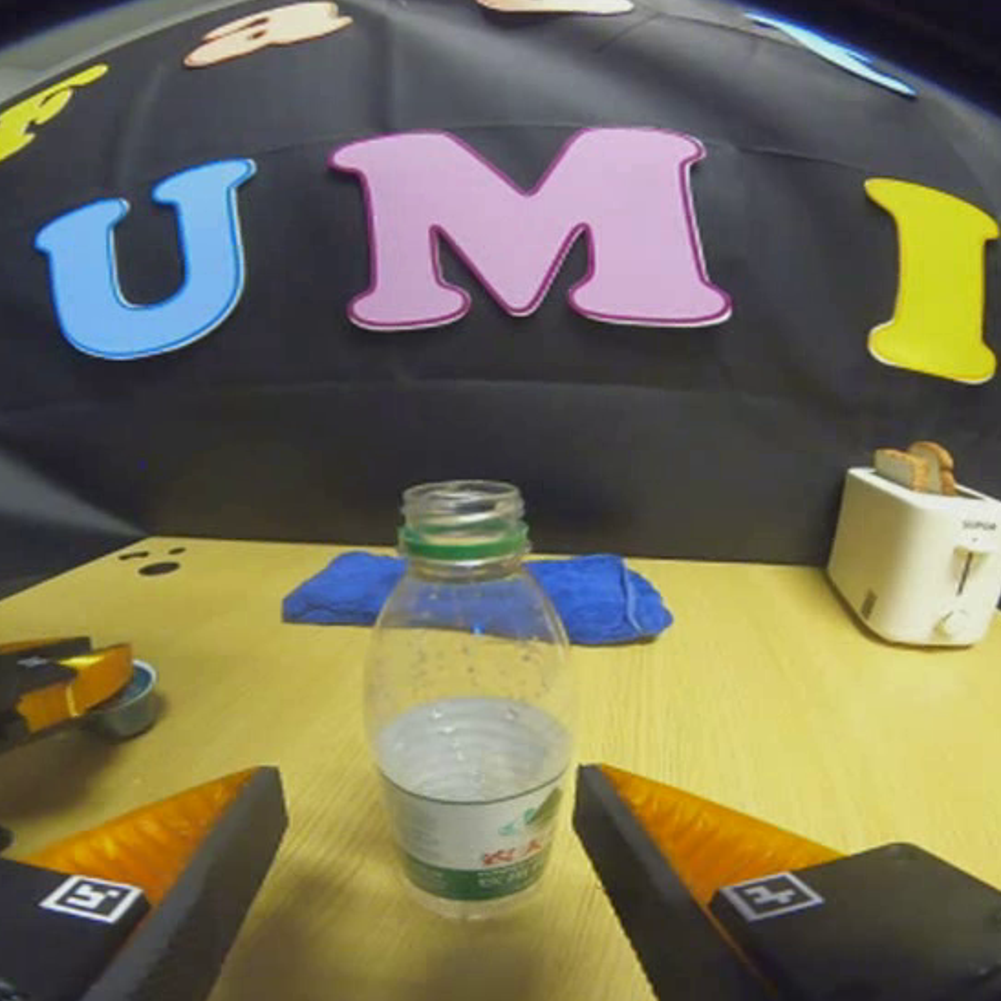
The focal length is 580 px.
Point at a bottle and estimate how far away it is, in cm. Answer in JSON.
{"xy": [471, 668], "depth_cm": 14.5}
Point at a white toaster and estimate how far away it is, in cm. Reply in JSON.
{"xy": [917, 568], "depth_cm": 35.6}
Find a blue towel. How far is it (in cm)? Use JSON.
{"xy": [610, 604], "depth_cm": 50.9}
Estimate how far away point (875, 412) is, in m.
0.466
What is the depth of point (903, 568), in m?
0.370
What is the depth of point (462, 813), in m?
0.163
